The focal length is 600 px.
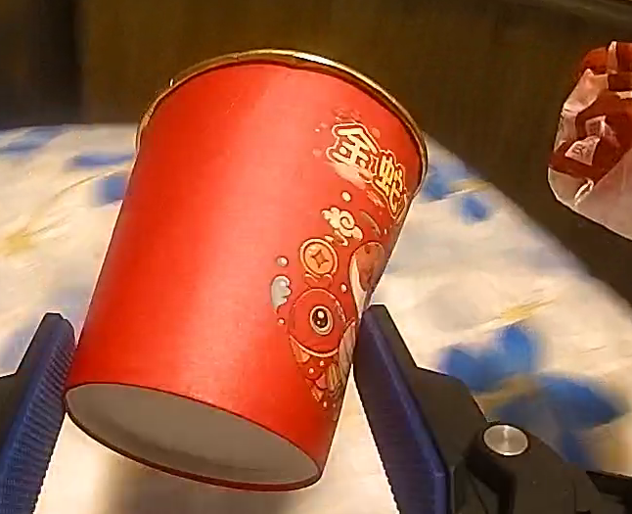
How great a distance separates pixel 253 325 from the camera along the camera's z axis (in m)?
0.10

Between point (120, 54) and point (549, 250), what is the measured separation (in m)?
0.69

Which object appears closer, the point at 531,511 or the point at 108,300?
the point at 531,511

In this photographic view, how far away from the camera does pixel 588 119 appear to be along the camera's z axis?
166 mm

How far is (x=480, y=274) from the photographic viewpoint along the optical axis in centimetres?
35.8

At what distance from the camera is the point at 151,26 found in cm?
80.8

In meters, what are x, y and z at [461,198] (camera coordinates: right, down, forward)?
(0.110, -0.042, 0.444)

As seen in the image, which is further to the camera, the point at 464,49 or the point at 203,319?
the point at 464,49

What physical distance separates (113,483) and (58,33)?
0.75 meters

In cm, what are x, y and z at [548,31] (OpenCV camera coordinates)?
(35.3, -31.4, 80.0)

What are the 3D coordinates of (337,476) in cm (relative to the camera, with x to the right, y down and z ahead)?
(1.0, 8.3, 22.0)

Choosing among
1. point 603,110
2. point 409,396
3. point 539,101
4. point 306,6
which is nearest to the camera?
point 409,396

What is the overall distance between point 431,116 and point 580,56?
254mm

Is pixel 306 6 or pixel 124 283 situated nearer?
pixel 124 283

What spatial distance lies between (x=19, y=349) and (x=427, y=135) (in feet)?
2.50

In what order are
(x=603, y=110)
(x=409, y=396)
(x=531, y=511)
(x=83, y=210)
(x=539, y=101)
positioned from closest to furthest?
1. (x=531, y=511)
2. (x=409, y=396)
3. (x=603, y=110)
4. (x=83, y=210)
5. (x=539, y=101)

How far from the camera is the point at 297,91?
0.414 feet

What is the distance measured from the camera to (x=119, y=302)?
0.10m

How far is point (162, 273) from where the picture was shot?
101 millimetres

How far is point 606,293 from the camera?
36.9 cm

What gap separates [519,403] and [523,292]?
9.9 cm

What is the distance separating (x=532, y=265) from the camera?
38.1 centimetres

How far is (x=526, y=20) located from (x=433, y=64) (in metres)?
0.16
